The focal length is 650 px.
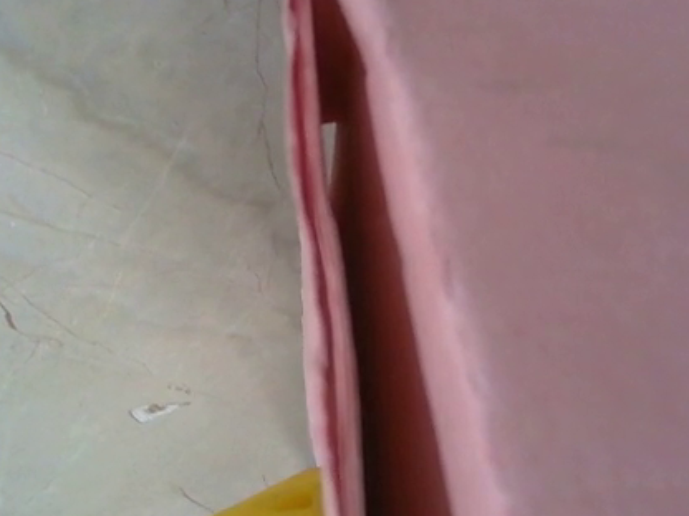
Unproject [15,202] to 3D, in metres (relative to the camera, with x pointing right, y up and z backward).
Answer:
(-0.048, 0.008, -0.095)

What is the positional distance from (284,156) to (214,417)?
2.64 inches

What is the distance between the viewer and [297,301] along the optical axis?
0.429 ft

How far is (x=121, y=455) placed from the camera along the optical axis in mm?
141

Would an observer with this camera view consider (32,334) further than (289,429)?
No

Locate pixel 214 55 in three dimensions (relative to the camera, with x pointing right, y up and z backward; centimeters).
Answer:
(-1.8, 2.9, -9.2)

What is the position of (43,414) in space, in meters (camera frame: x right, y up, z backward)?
(-0.058, -0.030, -0.124)

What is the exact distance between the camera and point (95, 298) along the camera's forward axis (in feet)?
0.36

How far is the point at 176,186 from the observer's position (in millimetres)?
103

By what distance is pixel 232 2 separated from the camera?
88 mm

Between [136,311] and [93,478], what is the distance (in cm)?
5.0

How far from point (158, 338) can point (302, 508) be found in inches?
2.21

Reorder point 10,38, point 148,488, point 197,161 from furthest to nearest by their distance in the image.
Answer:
1. point 148,488
2. point 197,161
3. point 10,38

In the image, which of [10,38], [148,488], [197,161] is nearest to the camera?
[10,38]

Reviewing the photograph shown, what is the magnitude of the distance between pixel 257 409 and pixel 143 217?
0.06 metres

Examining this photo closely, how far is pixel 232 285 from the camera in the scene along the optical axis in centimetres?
12.1

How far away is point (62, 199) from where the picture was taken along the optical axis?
0.10 meters

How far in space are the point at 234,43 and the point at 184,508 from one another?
0.12m

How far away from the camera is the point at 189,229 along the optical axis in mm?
109

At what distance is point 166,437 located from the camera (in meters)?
0.14

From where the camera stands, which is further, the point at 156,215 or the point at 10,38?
the point at 156,215

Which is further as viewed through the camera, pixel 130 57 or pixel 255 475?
pixel 255 475
